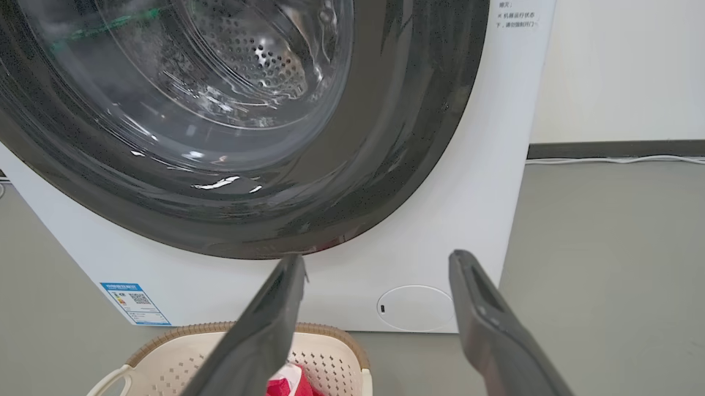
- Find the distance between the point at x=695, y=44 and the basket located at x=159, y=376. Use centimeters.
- Roughly 112.0 centimeters
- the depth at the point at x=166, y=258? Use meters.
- Roughly 0.486 meters
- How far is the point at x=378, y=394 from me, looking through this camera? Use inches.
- Roughly 18.8 inches
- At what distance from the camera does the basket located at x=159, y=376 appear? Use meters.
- Roughly 0.468 meters
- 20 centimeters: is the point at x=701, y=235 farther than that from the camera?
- Yes
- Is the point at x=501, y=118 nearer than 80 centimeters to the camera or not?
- Yes
